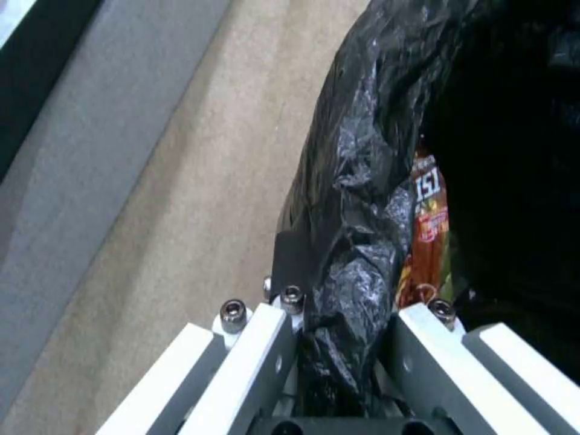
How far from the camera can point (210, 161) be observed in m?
0.494

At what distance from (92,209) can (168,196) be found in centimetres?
10.5

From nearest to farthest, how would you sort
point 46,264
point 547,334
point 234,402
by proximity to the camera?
1. point 234,402
2. point 547,334
3. point 46,264

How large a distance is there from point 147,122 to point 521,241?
1.617ft

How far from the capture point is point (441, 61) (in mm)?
104

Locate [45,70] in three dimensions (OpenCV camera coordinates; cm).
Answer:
(-24.0, -10.9, 28.4)

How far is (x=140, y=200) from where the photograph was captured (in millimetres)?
482

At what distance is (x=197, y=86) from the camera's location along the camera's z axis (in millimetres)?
547

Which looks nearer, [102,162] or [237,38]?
[102,162]

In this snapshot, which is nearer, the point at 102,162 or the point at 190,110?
the point at 102,162

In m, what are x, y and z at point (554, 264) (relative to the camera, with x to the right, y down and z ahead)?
(0.169, 0.021, 0.189)

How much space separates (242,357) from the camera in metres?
0.076

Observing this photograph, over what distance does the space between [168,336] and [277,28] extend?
1.503ft

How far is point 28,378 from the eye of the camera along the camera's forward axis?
40.7cm

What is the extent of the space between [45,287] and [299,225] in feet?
1.418

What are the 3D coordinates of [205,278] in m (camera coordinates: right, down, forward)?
(-0.127, 0.063, 0.433)

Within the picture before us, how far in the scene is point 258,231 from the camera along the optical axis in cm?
44.7

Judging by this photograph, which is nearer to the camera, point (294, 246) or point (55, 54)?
point (294, 246)

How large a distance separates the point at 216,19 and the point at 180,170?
0.818ft

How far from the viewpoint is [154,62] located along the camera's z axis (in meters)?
0.453

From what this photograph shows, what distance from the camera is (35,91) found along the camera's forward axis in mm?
279

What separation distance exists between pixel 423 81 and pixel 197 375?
10.2 cm

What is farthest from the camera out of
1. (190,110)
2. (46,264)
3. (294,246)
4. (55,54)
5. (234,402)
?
(190,110)
